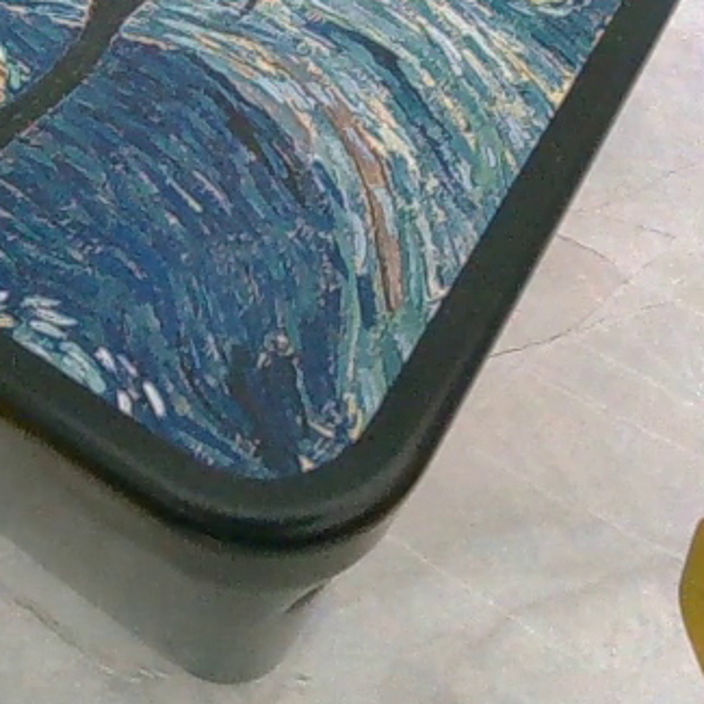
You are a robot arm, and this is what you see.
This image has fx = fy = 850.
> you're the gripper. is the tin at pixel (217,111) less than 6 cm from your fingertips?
Yes
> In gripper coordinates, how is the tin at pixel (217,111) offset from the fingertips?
0.4 cm to the left, 4.7 cm up, 1.5 cm forward
